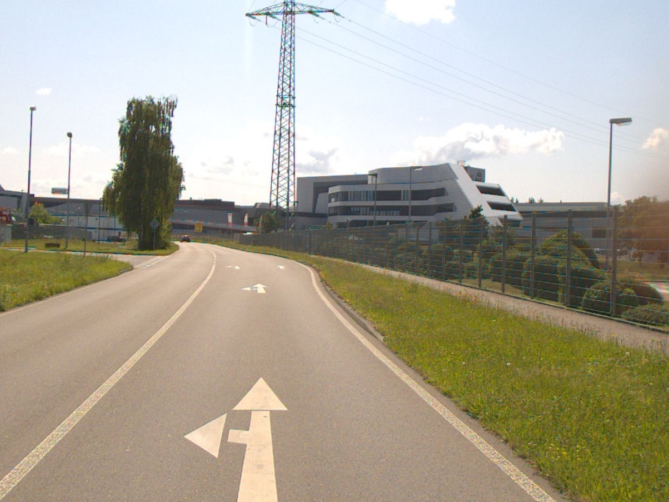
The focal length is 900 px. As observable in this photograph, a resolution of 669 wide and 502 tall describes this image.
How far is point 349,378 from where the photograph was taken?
10162 millimetres

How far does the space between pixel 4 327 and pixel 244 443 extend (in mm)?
9532

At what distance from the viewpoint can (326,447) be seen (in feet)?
22.2

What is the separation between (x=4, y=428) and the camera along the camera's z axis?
23.6 ft

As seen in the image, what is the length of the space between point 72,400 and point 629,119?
36.0m

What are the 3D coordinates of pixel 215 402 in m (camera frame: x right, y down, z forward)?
(-1.14, 1.37, 8.54)

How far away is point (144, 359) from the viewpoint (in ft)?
37.1

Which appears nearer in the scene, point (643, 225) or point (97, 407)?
point (97, 407)

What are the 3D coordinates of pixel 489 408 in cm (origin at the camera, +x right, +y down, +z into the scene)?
(134, 130, 787)

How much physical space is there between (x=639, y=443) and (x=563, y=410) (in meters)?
1.00

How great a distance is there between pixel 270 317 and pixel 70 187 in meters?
51.2

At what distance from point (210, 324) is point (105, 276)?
16427 millimetres

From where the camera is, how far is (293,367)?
36.0ft

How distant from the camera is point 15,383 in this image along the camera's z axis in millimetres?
9372

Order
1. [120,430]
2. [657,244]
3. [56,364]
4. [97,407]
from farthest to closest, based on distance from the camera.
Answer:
[657,244] → [56,364] → [97,407] → [120,430]

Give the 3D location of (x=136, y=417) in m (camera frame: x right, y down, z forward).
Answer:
(-1.70, 1.36, 7.66)

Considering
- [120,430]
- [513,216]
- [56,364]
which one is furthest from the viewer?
[513,216]

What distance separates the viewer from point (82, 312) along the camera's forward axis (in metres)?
18.4

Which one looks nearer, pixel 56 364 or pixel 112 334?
pixel 56 364

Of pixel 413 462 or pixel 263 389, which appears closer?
pixel 413 462

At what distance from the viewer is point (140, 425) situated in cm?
741

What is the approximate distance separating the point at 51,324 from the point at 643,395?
10.7 meters

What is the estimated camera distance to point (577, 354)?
1130cm
